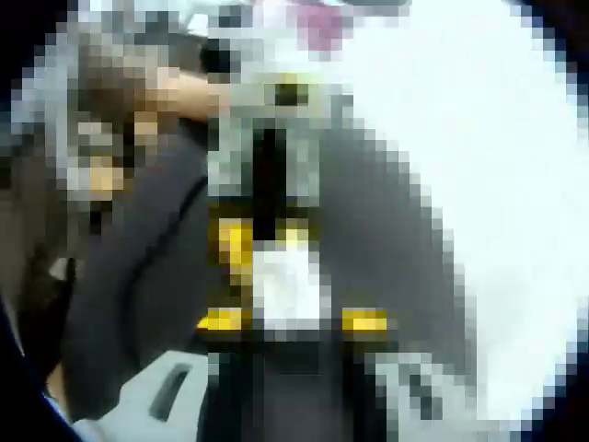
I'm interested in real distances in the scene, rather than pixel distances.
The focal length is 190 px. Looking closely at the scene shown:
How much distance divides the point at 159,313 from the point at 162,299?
0.42 inches

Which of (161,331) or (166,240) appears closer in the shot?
(161,331)

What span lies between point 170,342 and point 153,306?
28mm

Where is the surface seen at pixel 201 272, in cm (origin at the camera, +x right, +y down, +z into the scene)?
(-7.1, 3.8, 13.2)

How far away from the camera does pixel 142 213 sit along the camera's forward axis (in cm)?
13.0

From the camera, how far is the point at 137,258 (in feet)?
0.360

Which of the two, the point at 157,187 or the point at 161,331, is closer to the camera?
the point at 161,331

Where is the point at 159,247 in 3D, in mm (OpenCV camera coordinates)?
(-106, 20, 125)

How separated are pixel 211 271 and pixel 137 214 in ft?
0.278

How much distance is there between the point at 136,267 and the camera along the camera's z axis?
0.348 ft

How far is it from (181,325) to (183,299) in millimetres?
19

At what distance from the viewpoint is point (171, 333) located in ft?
0.313

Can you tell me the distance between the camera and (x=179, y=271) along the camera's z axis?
0.124 m

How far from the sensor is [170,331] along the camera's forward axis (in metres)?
0.096

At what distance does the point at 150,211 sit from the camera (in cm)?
13.5

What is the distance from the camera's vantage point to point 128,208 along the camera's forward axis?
123mm
